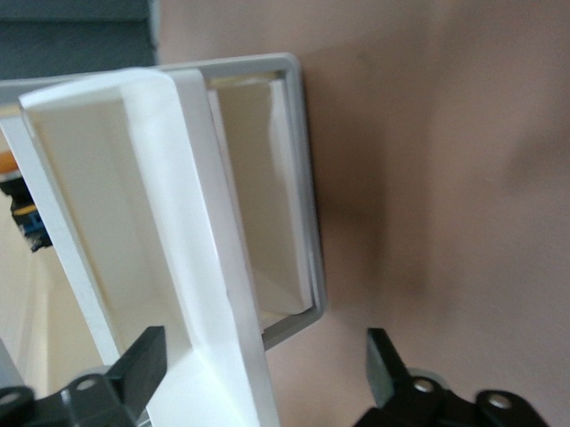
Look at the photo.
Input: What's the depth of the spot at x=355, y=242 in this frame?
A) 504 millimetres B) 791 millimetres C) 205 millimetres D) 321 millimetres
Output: D) 321 millimetres
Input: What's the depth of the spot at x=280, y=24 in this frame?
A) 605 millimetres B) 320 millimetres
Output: B) 320 millimetres
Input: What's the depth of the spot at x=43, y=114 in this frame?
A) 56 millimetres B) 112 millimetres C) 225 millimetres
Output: C) 225 millimetres
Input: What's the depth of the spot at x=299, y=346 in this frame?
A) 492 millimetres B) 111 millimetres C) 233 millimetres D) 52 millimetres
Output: A) 492 millimetres
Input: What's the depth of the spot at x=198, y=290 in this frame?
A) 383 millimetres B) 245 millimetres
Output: B) 245 millimetres
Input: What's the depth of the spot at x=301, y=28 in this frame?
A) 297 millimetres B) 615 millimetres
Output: A) 297 millimetres
